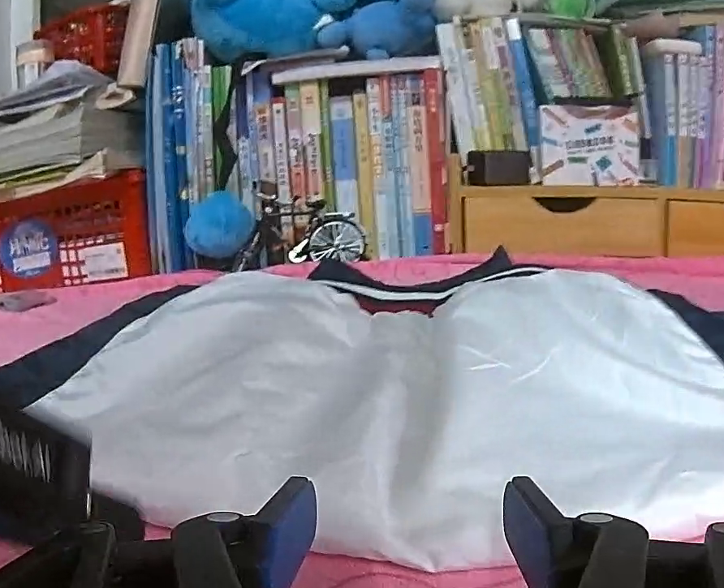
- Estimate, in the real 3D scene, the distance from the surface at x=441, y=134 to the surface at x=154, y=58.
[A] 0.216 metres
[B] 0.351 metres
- B
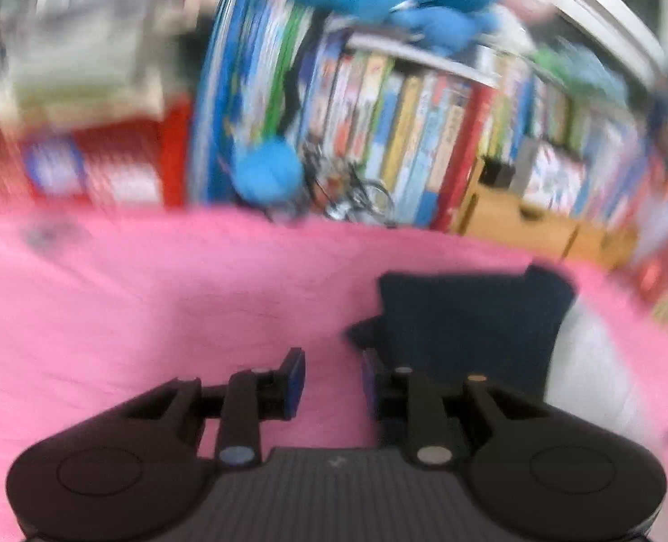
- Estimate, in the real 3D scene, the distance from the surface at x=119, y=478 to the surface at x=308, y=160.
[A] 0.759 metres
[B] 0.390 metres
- B
